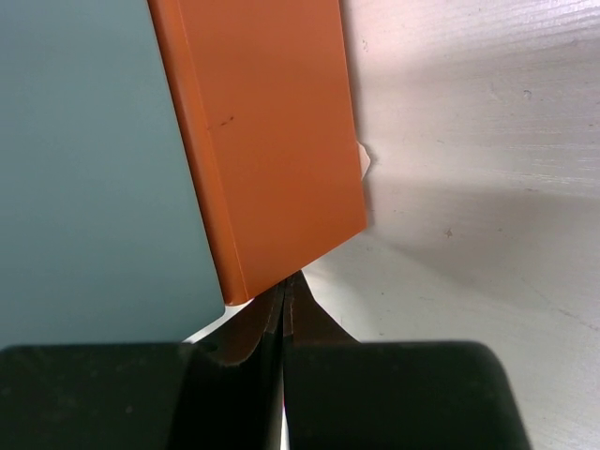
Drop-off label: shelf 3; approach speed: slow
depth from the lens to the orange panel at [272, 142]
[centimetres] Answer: 11.1 cm
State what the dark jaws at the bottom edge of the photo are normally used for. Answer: Gripping and picking up objects
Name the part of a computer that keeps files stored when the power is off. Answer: The storage drive, such as an SSD or hard disk
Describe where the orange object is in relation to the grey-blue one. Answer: The orange object is right next to the grey-blue one, on its right in the photo.
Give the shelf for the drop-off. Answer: Shelf 3
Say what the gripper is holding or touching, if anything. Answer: The dark jaws are right up against the lower end of the orange object, but it's unclear whether they are gripping it.
